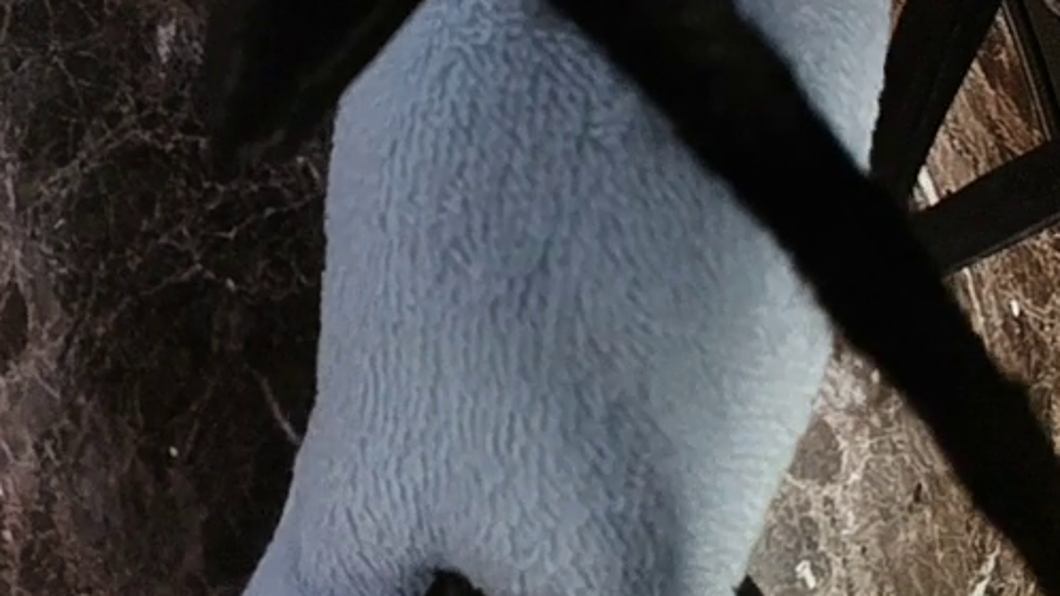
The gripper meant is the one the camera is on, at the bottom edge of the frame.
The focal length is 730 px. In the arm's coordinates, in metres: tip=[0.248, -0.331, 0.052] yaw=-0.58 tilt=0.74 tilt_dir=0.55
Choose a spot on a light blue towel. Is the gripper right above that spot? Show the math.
Light blue towel: at (573, 348)
Where the gripper would land: (593, 588)
Offset right in the image ≈ -0.011 m
Offset up in the image ≈ 0.033 m
Image right, in the arm's axes = (cos(yaw), sin(yaw)) = (cos(-0.58), sin(-0.58)) = (0.836, -0.548)
Image up, in the arm's axes = (-sin(yaw), cos(yaw)) = (0.548, 0.836)
Move = offset right × image right + offset up × image up = -0.011 × (0.836, -0.548) + 0.033 × (0.548, 0.836) = (0.009, 0.034) m
Target = tip + move = (0.248, -0.331) + (0.009, 0.034) = (0.257, -0.297) m
Length of the move = √(0.009² + 0.034²) = 0.035 m
Lined up (within 0.02 m)? 0.035 ≥ 0.02, so no
